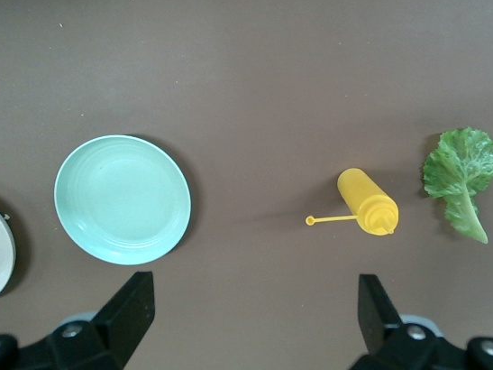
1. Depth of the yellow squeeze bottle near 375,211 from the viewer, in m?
0.385
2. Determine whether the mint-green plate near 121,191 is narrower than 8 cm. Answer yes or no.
no
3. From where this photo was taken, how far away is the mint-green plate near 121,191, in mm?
525
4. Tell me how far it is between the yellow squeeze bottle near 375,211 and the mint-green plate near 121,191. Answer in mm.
374
